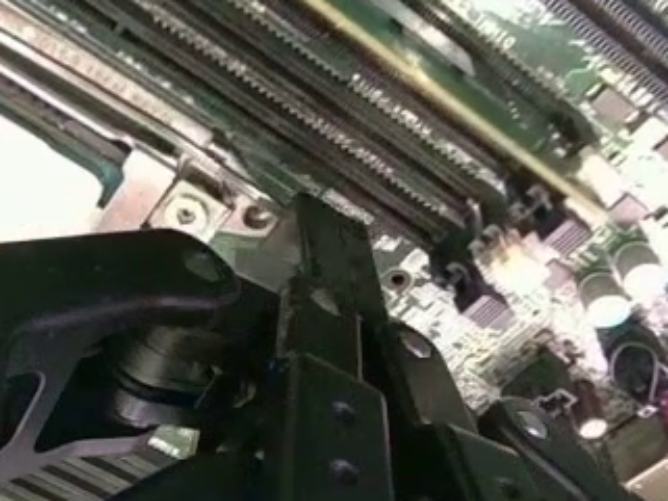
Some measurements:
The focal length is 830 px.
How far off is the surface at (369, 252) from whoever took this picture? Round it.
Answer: 15 cm
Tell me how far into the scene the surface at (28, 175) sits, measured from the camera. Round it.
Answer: 15 cm
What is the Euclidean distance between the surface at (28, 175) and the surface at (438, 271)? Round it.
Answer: 8 cm
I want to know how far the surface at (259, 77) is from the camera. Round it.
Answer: 15 cm
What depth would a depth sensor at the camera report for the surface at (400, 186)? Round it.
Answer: 16 cm
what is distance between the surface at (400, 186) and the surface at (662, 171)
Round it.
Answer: 5 cm
